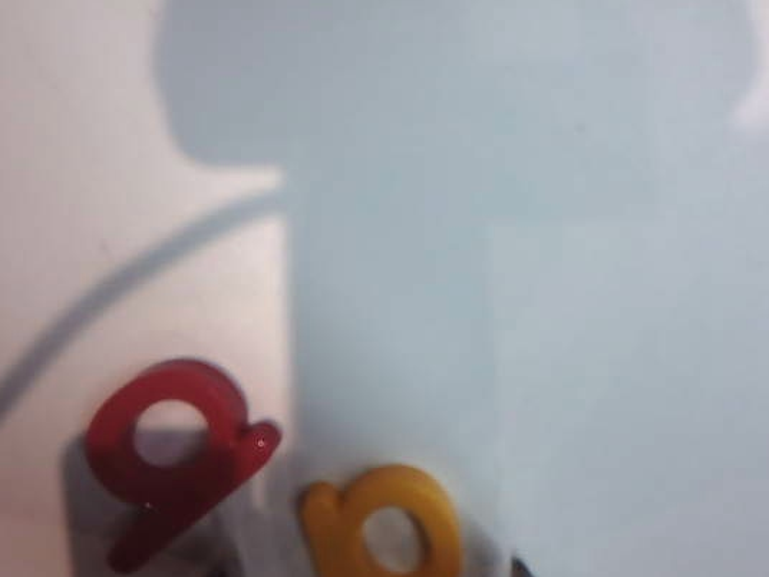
Please report the distance between the fingertips and the dark red letter near (172, 455).
Answer: Approx. 3.5 cm
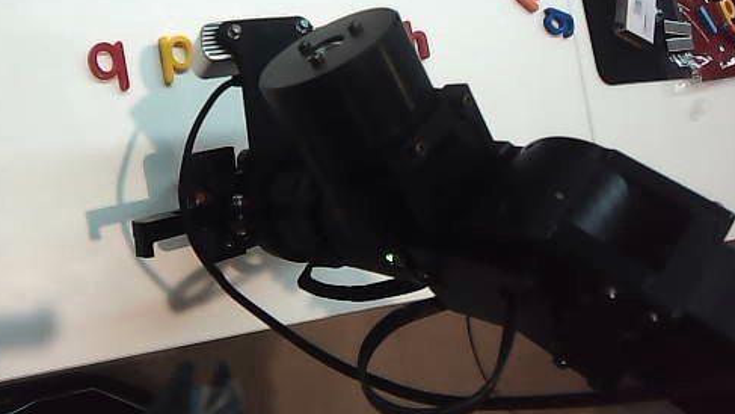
Please report the distance between the fingertips and the dark red letter.
Answer: Approx. 36.6 cm
